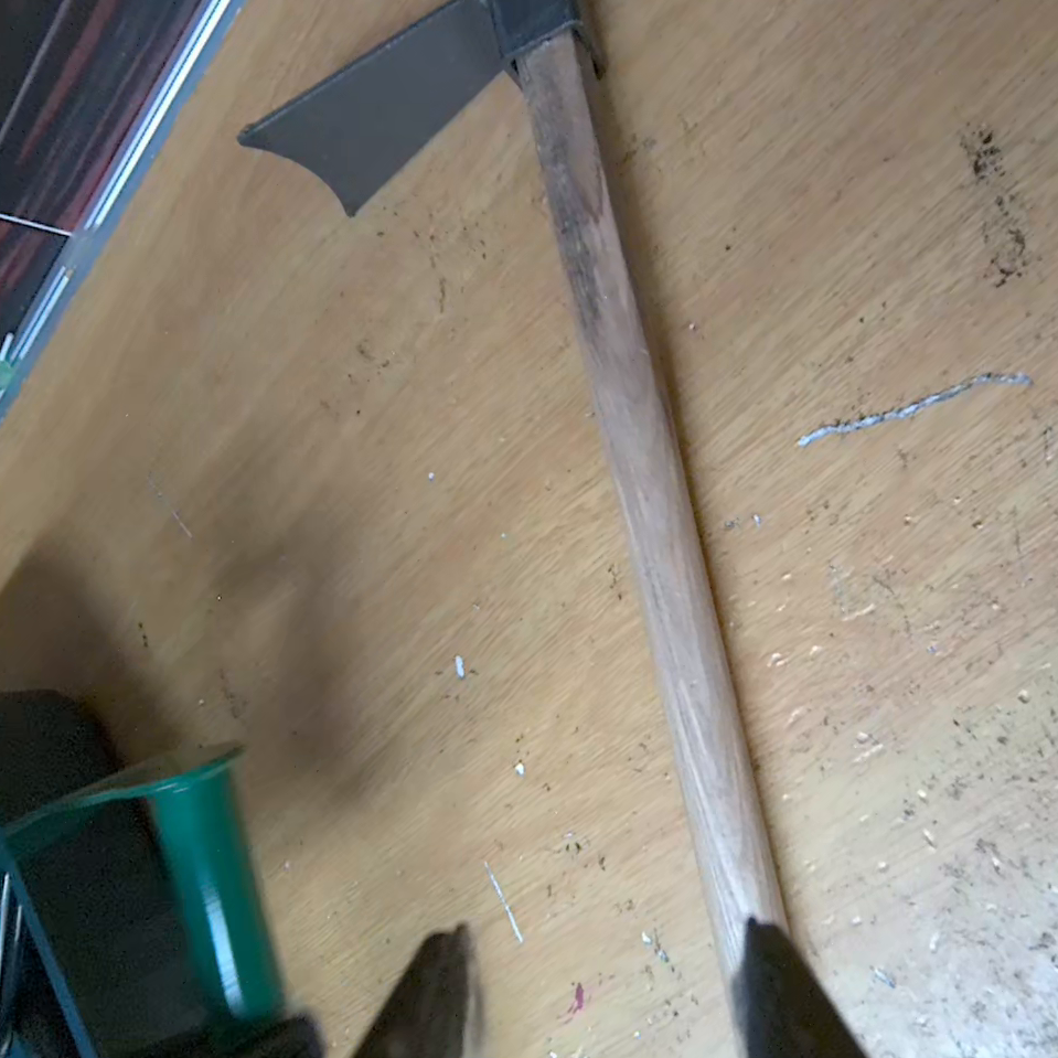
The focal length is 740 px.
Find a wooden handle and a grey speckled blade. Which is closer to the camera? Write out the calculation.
Wooden handle: pixel (728, 826), depth ≈ 23.0 cm
Grey speckled blade: pixel (353, 128), depth ≈ 28.2 cm
Depths: 23.0 < 28.2
Answer: wooden handle
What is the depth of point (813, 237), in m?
0.23
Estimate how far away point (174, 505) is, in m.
0.39
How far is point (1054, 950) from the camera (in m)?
0.20
